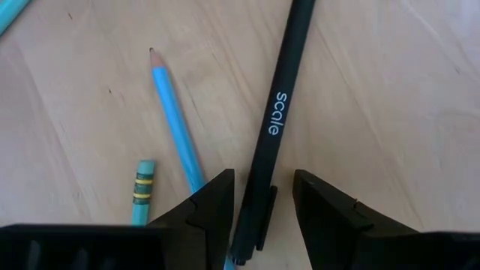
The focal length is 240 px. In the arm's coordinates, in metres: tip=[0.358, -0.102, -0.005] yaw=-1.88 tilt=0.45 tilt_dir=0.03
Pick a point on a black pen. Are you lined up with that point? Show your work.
Black pen: pixel (274, 123)
Going straight down, the gripper lands at: (264, 179)
Error right in the image ~ 0.005 m
Error up in the image ~ 0.025 m
Image right, in the arm's axes = (cos(yaw), sin(yaw)) = (cos(-1.88), sin(-1.88)) = (-0.304, -0.953)
Image up, in the arm's axes = (-sin(yaw), cos(yaw)) = (0.953, -0.304)
Move = error right * image right + error up * image up = 0.005 * (-0.304, -0.953) + 0.025 * (0.953, -0.304) = (0.022, -0.012) m
Goal = tip + move = (0.358, -0.102) + (0.022, -0.012) = (0.380, -0.114) m
Distance to move = sqrt(0.022**2 + (-0.012)**2) = 0.025 m
Lined up (within 0.02 m)? 0.025 >= 0.02, so no
